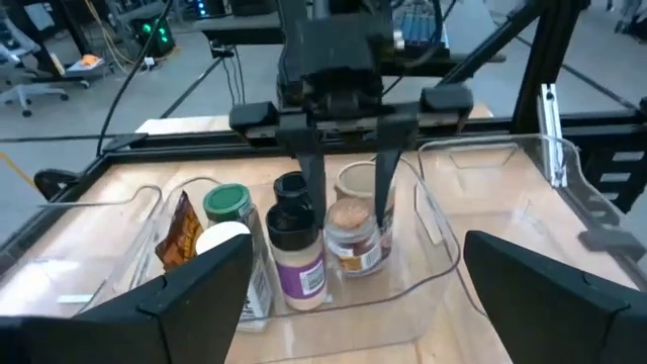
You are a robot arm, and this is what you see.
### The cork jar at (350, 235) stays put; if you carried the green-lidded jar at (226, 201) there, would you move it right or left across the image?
Right.

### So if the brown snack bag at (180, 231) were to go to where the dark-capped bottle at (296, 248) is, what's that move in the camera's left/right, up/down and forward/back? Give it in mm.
98 millimetres right, 15 millimetres down, 2 millimetres forward.

